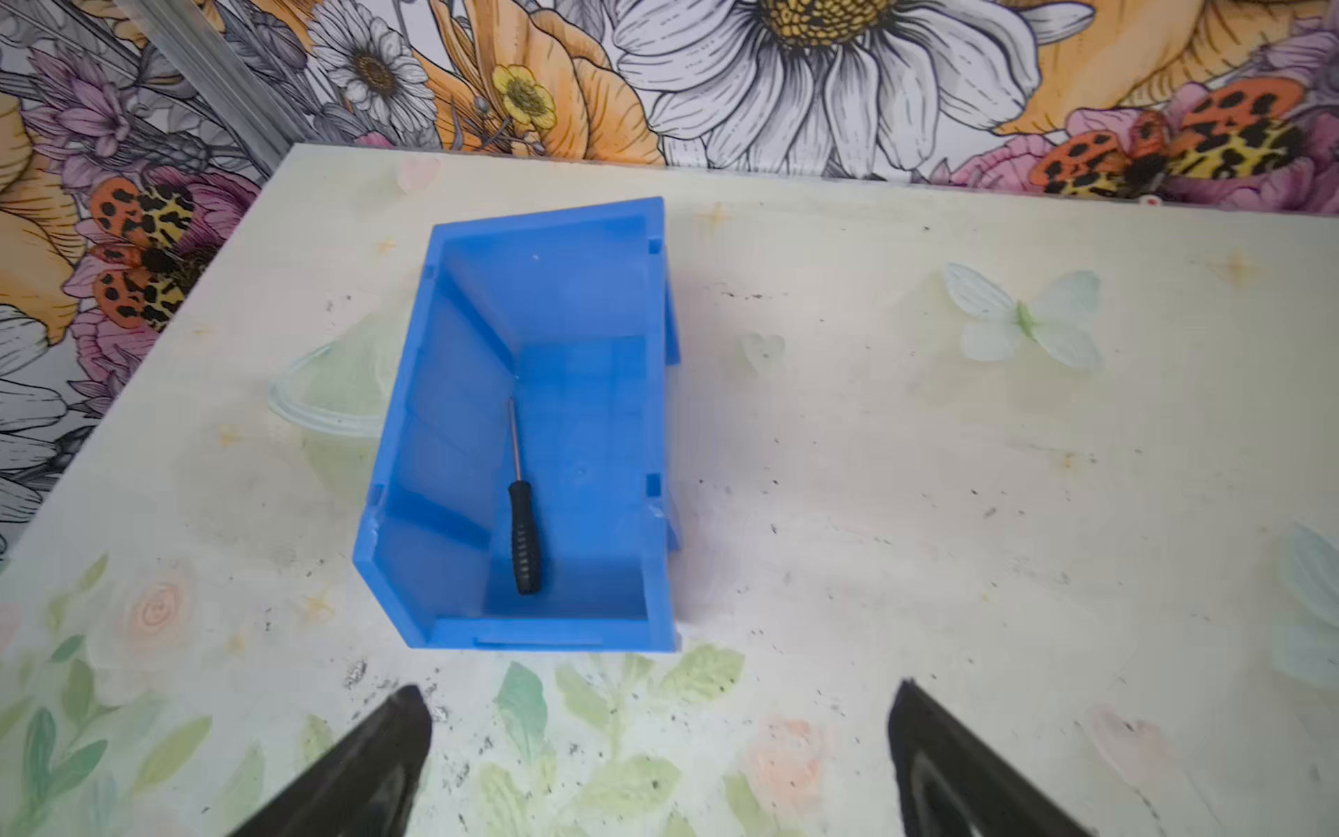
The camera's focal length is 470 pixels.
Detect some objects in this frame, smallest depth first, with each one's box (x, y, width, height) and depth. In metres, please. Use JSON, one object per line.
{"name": "black screwdriver", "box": [508, 398, 34, 197], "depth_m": 0.310}
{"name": "blue plastic bin", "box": [354, 199, 325, 452], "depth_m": 0.359}

